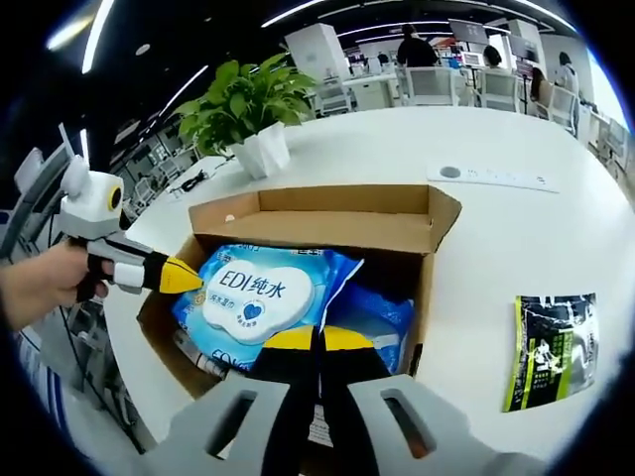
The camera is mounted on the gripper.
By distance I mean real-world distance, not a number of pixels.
The vector from point (358, 69) to point (292, 315) has a length of 5.73 m.
The camera is separated from point (399, 76) by 1.85 m.
The camera is separated from point (379, 160) by 0.42 m.
In this image, the depth of point (358, 69) is roughly 3.95 m.
Of the two, point (169, 271) and point (387, 337), the one nearest the camera is point (387, 337).
Point (188, 204) is at a depth of 0.67 m.
As the crow flies, point (188, 204) to point (169, 271) is 0.63 m.
